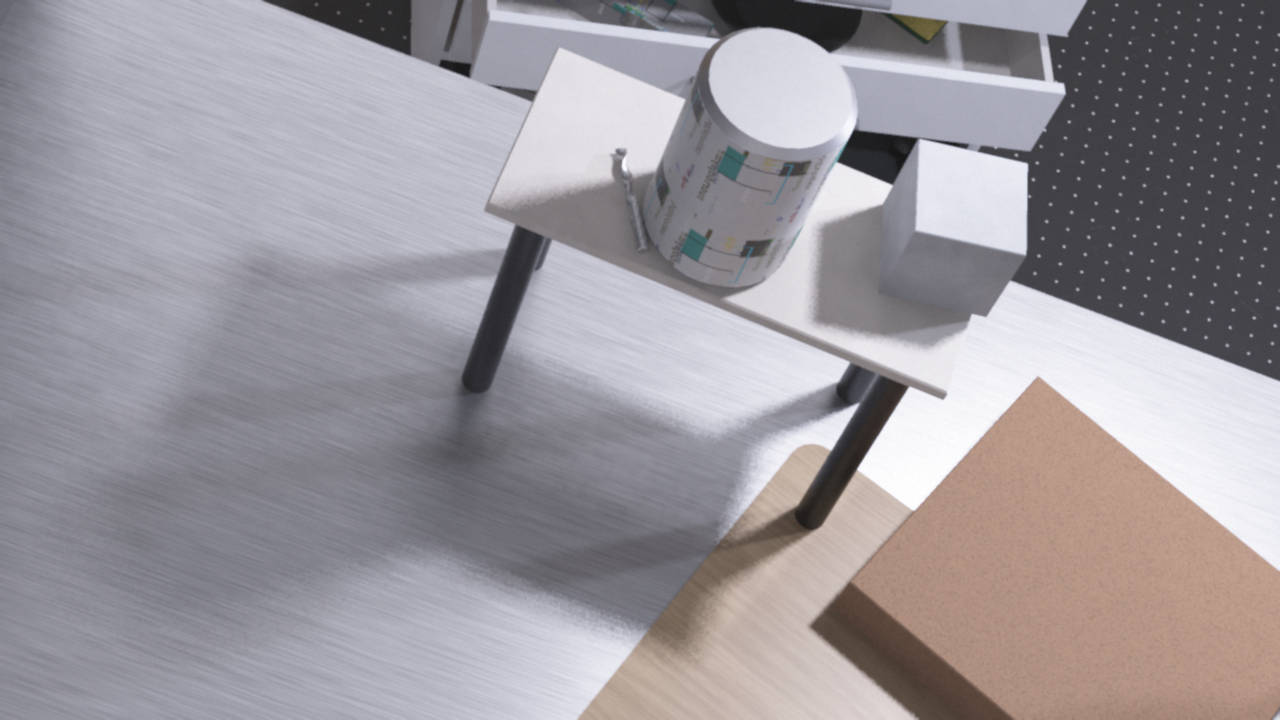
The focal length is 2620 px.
(1) Work out how far the block seen at [953, 228] is from the camera's viewpoint.
Solution: 1.22 m
(2) So how far away from us is the can seen at [748, 156] in this picture?
Solution: 1.15 m
(3) i need the depth for the point at [584, 574]
Solution: 1.32 m
(4) Please identify which of the point at [1205, 340] and the point at [873, 185] is nearest the camera.
Solution: the point at [873, 185]
(5) Estimate depth: the point at [1055, 563].
Solution: 1.36 m
(6) Estimate the camera's range to the point at [199, 24].
Solution: 1.45 m
